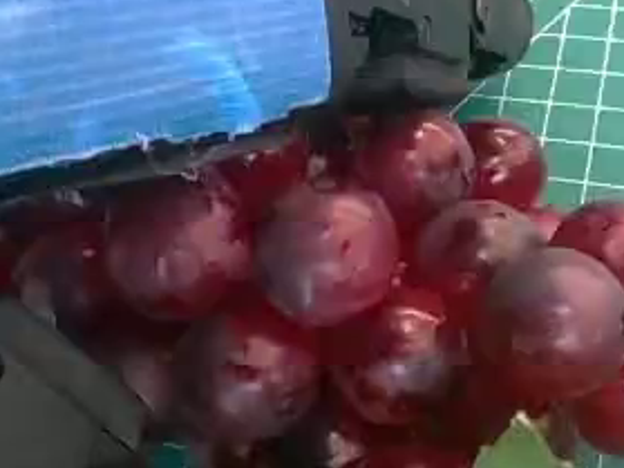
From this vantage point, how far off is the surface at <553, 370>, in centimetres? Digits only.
10.2

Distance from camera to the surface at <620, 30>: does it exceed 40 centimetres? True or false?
False.

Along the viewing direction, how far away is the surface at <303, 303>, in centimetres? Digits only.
10.9

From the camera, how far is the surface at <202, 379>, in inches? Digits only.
4.3

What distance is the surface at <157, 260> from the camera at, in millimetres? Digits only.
107

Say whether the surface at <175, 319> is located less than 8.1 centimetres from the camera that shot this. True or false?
False.

